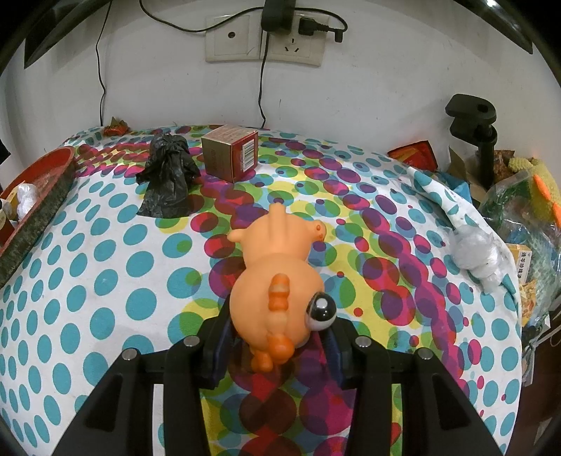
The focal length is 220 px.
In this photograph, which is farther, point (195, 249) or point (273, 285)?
point (195, 249)

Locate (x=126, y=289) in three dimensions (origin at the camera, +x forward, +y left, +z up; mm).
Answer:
(125, 108, -34)

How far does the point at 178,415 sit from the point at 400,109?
0.378 meters

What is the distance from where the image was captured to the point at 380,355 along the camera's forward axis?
65 millimetres

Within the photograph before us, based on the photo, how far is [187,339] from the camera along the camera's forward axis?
0.075 metres

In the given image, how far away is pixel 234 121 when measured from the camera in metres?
0.306

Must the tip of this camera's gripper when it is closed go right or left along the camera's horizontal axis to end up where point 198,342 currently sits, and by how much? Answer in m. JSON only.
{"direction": "left", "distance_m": 0.031}

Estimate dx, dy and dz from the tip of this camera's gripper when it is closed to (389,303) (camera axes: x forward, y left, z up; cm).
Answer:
(0.5, -7.9, -0.7)

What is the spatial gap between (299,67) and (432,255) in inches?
11.26

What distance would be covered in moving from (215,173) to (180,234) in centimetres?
8.3

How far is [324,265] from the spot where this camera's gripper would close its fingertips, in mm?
45

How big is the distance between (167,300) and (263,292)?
7.9 cm

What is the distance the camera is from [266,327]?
7.8 cm

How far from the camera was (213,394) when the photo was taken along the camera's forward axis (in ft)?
0.301

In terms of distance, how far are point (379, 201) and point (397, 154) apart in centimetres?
15.0

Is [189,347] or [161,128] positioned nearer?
[189,347]

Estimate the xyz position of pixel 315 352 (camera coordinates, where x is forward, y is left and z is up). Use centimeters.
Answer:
(11.2, -2.3, -6.4)

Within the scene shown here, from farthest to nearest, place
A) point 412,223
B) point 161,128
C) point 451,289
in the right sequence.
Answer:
point 161,128, point 412,223, point 451,289

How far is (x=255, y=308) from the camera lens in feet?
0.275

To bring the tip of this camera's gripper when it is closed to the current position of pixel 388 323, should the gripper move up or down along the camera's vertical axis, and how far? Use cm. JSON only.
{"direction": "down", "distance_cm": 1.8}

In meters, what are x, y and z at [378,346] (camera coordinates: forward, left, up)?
(0.070, -0.040, -0.040)

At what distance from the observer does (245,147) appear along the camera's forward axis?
194 millimetres

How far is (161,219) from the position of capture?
6.71 inches

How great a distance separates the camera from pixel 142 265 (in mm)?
140

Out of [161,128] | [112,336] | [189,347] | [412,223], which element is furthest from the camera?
[161,128]

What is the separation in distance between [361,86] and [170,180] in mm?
276

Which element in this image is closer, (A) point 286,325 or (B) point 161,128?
(A) point 286,325
